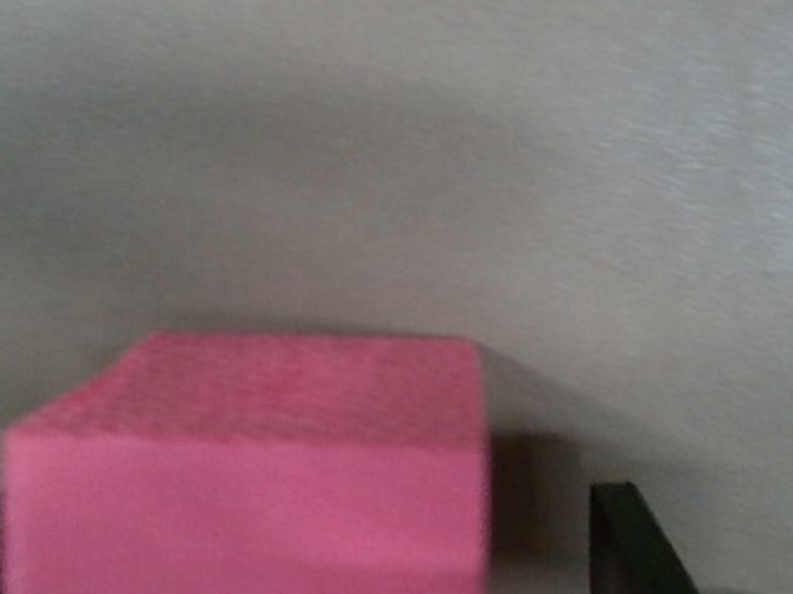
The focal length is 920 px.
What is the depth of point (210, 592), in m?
0.108
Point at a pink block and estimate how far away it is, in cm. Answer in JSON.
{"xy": [243, 526], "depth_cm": 10.8}
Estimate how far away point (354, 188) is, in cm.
16.8
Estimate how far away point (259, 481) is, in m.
0.108
